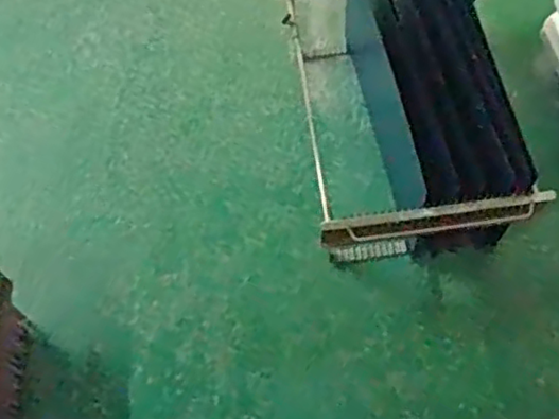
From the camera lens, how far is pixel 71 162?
174.9 centimetres

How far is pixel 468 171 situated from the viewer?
1.368 metres

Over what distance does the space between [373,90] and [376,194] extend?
0.270m

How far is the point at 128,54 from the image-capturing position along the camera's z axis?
1.908 metres

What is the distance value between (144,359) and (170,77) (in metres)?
0.729

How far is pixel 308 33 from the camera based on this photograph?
73.64 inches

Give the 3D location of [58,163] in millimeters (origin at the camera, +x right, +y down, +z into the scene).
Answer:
(-526, -111, 1752)

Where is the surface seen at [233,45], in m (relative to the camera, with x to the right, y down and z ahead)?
(-0.119, -0.437, 1.916)

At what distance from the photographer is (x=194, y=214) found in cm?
164.9

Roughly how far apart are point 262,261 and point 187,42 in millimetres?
684

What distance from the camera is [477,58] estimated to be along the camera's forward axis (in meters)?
1.386

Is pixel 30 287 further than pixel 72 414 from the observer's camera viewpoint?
Yes

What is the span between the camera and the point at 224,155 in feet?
5.645

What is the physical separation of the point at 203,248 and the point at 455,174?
573 millimetres

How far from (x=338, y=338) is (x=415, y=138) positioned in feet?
1.445

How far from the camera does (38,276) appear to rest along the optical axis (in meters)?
1.637

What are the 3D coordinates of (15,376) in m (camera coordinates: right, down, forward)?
(-0.491, 0.309, 1.389)

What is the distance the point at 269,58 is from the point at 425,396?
933 mm

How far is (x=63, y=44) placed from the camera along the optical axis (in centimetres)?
195.2
